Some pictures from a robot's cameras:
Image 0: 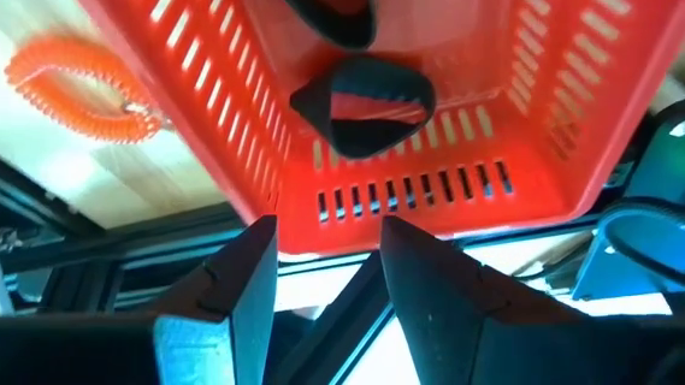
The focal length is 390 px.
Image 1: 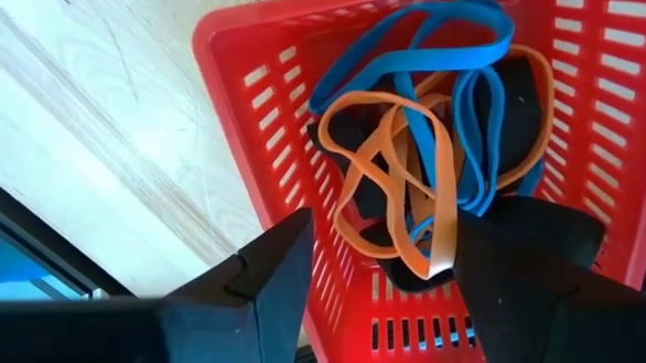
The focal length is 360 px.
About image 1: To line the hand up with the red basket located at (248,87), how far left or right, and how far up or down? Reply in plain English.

Move 4.0 centimetres left and 4.0 centimetres up.

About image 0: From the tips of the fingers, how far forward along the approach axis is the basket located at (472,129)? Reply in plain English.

Approx. 6.0 centimetres.

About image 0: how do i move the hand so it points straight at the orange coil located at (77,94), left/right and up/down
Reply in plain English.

Move 10.3 centimetres left and 2.7 centimetres up.

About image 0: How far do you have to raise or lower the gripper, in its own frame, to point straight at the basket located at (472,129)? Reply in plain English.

Jog 1.4 centimetres up.

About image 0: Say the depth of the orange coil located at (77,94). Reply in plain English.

That's 16.2 centimetres.

